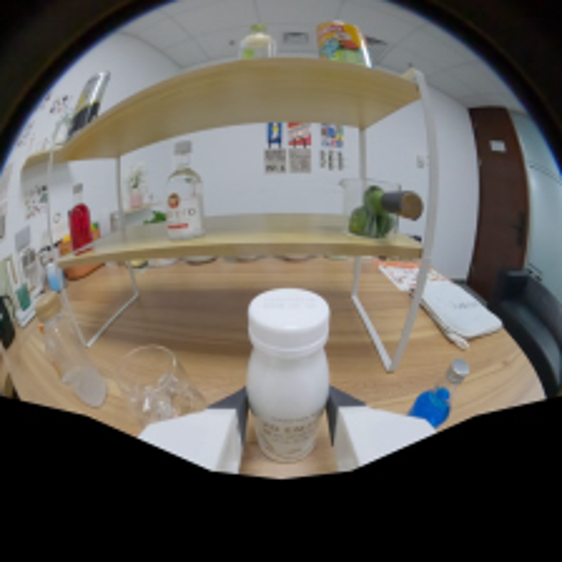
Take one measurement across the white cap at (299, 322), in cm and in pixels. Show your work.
Real span ≈ 3.3 cm
Opposite edges: (249, 322), (327, 322)
Span in the image = 327 - 249 = 78 px
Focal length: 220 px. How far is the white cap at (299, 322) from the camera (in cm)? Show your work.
Distance = focal length * real span / span in the image = 220 * 3.3 / 78 = 9.3 cm
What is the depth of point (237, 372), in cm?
24.9
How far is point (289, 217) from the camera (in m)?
0.312
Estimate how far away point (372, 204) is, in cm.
16.9
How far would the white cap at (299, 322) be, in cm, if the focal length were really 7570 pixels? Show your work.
Distance = focal length * real span / span in the image = 7570 * 3.3 / 78 = 320.3 cm
